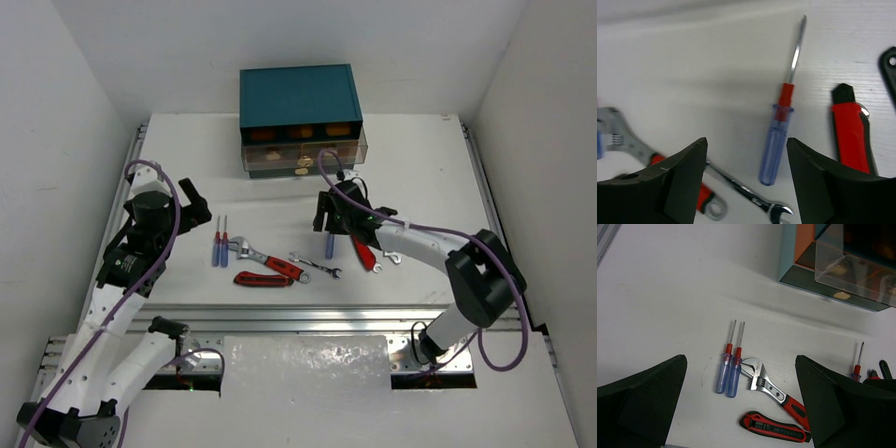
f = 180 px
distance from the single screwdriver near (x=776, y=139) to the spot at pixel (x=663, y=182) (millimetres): 144
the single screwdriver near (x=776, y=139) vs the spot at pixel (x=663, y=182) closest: spot at pixel (x=663, y=182)
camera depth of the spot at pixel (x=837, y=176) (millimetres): 70
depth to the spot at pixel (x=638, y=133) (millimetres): 277
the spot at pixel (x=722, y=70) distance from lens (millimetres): 227
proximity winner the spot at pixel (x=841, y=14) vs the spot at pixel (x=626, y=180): spot at pixel (x=626, y=180)
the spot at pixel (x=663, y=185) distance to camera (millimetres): 75
